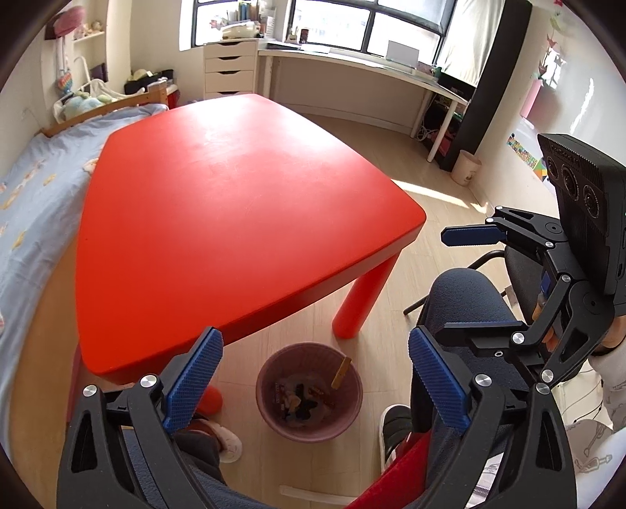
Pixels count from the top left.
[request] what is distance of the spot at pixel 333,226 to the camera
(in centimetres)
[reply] Roughly 30.4 centimetres from the viewpoint.
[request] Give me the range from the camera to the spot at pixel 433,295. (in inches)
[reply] The depth is 13.0 inches.
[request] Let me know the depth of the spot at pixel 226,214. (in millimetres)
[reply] Maybe 290 millimetres.
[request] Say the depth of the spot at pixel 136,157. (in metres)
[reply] 0.359 metres.
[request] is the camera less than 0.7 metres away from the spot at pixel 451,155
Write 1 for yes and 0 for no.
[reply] 0
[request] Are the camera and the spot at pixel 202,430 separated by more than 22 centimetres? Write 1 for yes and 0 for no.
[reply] 1
